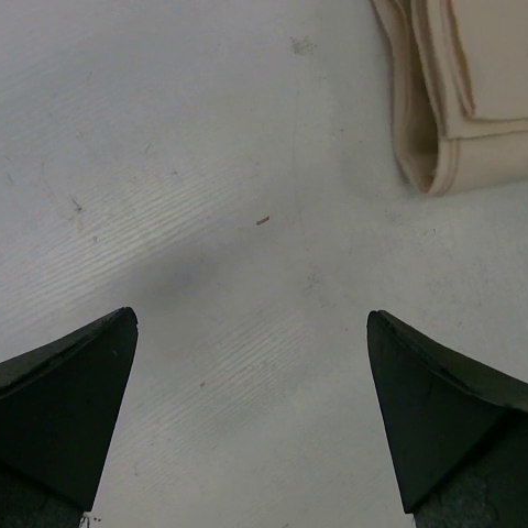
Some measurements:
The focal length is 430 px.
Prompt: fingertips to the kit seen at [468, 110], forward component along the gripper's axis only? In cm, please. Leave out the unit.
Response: 17.0

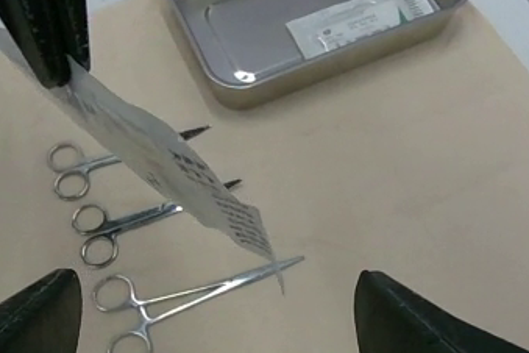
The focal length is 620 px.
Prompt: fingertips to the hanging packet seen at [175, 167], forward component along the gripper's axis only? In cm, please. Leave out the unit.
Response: 1.2

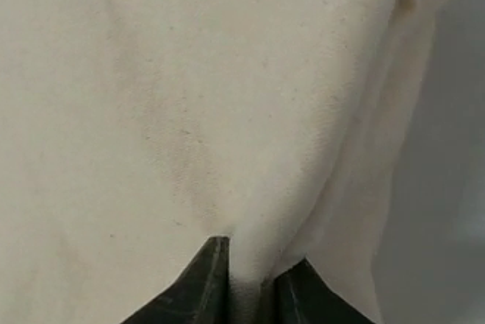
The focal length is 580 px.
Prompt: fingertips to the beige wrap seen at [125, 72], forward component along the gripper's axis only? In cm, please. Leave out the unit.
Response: 6.6

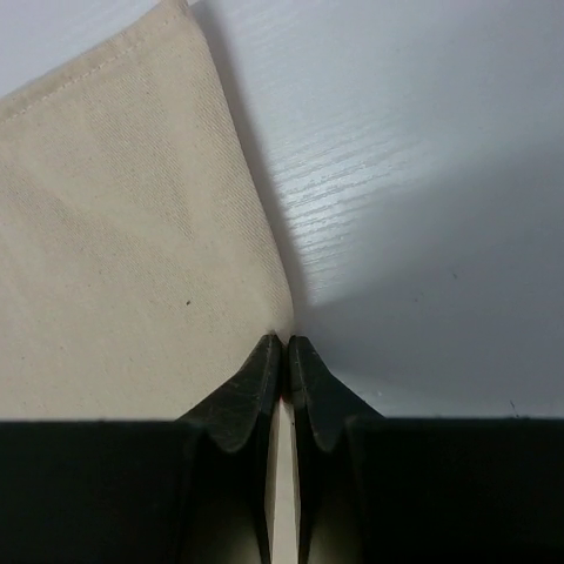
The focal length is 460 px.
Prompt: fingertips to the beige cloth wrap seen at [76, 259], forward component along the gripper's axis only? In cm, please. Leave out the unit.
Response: 2.0

